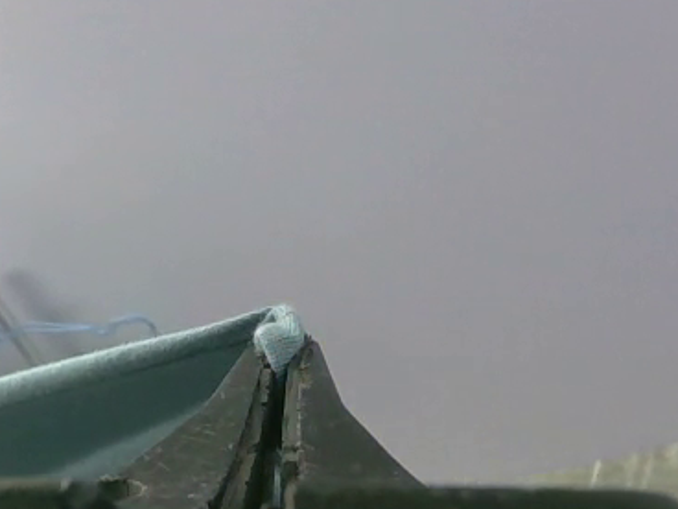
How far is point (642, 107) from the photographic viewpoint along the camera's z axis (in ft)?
2.41

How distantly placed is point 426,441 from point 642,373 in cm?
28.2

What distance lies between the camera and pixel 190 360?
16.1 cm

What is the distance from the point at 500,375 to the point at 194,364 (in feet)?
2.56

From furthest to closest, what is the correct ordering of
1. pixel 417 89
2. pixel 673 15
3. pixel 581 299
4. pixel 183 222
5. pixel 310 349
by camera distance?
pixel 183 222 > pixel 581 299 > pixel 417 89 > pixel 673 15 > pixel 310 349

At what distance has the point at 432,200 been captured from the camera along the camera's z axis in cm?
82.1

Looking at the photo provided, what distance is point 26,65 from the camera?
850mm

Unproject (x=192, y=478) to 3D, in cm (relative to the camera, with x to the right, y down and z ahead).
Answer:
(-1.6, 2.4, 7.6)

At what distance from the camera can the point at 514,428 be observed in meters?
0.92

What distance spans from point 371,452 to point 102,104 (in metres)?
0.84

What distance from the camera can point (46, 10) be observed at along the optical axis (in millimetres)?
816

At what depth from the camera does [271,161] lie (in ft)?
2.76

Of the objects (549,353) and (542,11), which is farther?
(549,353)

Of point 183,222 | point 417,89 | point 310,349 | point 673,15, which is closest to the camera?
point 310,349

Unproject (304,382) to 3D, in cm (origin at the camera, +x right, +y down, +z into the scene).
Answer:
(-0.5, 2.0, 11.4)

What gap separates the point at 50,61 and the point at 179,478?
86.8cm

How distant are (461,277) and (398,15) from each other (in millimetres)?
303

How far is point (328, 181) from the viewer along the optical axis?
2.746 feet

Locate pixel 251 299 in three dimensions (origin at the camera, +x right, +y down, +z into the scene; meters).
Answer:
(-0.113, 0.058, 0.927)

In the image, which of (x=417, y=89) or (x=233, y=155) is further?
(x=233, y=155)

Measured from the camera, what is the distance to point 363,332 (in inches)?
35.89

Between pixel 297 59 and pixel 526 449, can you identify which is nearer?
pixel 297 59

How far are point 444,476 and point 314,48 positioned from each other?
58.0cm
